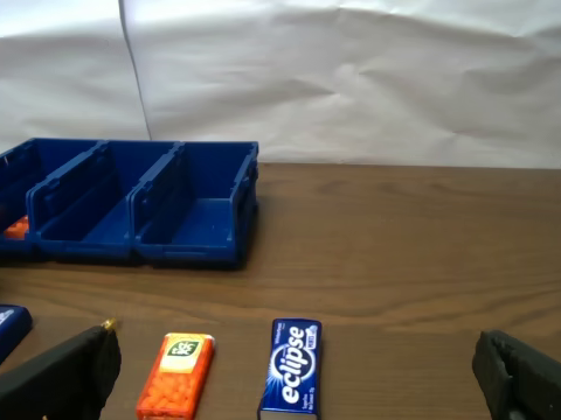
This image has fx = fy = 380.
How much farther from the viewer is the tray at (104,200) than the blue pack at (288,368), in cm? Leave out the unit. 23.2
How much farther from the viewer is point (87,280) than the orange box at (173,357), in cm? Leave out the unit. 10.7
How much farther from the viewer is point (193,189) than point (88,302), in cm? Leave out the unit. 14.6
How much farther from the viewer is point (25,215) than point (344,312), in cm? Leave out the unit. 14.5
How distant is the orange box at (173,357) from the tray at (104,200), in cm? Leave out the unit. 27.4
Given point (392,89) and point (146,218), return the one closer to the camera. point (146,218)
